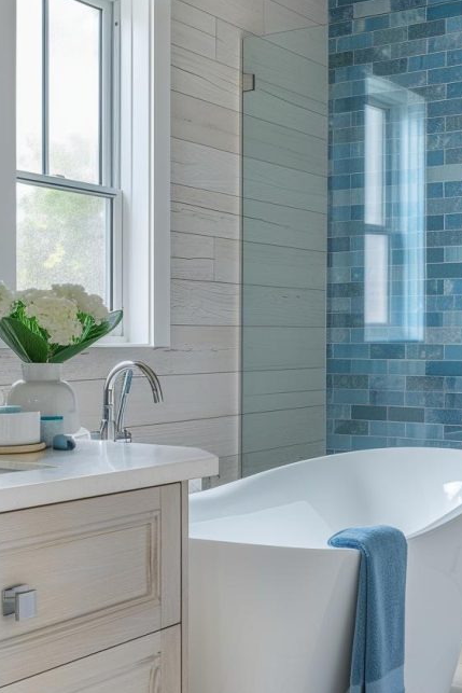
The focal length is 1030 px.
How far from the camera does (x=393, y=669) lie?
239cm

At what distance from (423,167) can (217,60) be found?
0.88 metres

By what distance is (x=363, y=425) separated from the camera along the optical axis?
368 cm

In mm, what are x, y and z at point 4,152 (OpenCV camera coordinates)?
(-623, -535, 2871)

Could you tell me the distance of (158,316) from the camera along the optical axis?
3451 mm

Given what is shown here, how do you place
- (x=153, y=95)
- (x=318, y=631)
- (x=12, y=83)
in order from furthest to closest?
(x=153, y=95) > (x=12, y=83) > (x=318, y=631)

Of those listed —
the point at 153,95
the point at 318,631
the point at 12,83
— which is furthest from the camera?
the point at 153,95

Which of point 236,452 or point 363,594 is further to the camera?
point 236,452

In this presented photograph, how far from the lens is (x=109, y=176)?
3436mm

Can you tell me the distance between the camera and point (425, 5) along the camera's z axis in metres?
3.57

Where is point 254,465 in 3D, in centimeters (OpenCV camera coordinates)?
(9, 45, 391)

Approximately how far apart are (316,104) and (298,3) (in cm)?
71

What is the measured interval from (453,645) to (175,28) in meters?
2.23

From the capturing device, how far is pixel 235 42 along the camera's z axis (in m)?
3.90

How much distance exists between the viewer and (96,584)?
159 cm

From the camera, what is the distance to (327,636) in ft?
7.55

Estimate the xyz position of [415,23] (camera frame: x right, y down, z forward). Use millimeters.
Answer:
(646, -1134, 3587)

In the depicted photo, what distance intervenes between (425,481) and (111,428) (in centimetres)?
134

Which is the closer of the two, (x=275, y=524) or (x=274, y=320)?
(x=275, y=524)

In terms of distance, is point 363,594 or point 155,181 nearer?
point 363,594

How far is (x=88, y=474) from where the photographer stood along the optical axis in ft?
5.16

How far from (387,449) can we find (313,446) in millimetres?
312

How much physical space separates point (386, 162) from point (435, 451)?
103 cm
